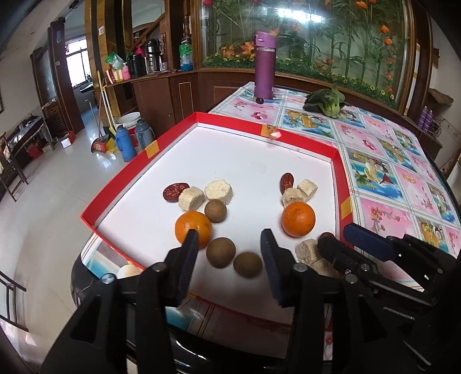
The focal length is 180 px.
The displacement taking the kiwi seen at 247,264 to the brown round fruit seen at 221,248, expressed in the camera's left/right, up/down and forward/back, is 2.1 centimetres left, 1.4 centimetres up and 0.1 centimetres forward.
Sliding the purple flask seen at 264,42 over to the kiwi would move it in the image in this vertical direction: down.
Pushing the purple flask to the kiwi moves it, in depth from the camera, closer
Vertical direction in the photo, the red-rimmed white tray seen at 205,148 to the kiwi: down.
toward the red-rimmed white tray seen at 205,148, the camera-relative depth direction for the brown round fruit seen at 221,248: farther
